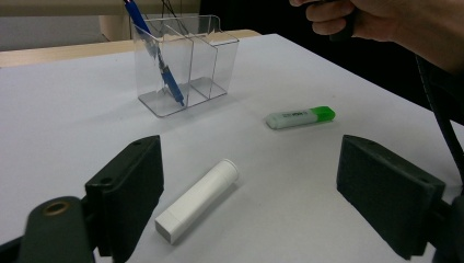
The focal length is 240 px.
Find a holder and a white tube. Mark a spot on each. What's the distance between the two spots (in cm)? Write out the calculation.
Holder: at (195, 48), depth ≈ 27.5 cm
White tube: at (174, 220), depth ≈ 18.6 cm
Difference in the image plane ≈ 16.6 cm
Depth difference = 27.5 - 18.6 = 8.9 cm
Straight-line distance = √(difference in the image plane² + depth difference²) = √(16.6² + 8.9²) = 18.8 cm
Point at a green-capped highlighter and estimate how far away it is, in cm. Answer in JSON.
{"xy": [287, 118], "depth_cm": 33.5}
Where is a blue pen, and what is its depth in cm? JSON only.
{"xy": [166, 78], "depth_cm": 27.3}
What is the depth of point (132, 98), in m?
0.326
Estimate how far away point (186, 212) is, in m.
0.194
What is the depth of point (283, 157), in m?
0.295
